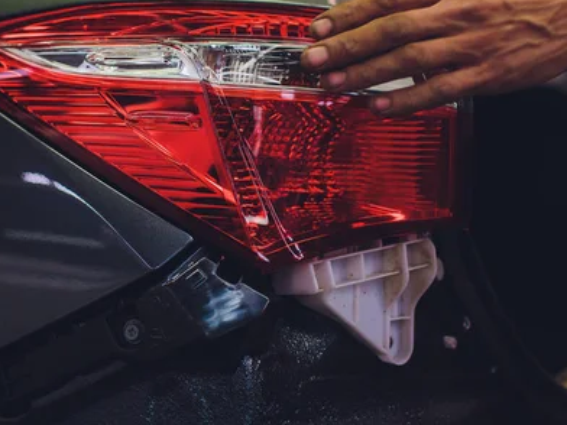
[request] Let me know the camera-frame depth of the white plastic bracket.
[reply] The white plastic bracket has a depth from the camera of 99.6 cm.
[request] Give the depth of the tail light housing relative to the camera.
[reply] The camera is separated from the tail light housing by 93.7 cm.
